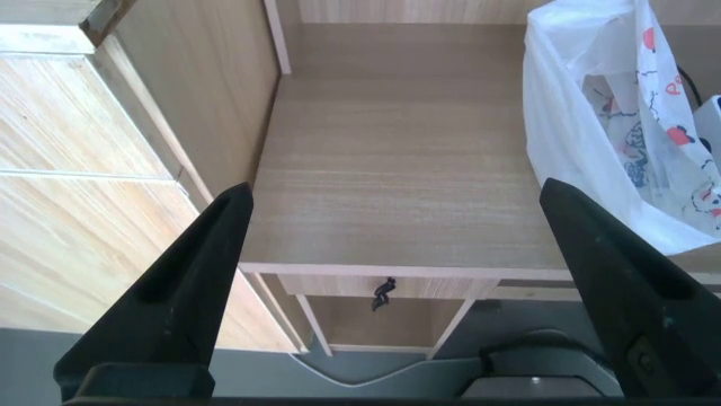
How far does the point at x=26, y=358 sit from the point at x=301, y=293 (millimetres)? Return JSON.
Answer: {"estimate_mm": 1054}
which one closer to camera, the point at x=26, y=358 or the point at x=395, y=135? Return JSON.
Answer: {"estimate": "point at x=395, y=135"}
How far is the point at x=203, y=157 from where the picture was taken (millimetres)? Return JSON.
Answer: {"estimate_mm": 364}
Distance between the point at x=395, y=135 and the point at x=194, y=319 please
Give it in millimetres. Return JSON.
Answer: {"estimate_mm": 452}
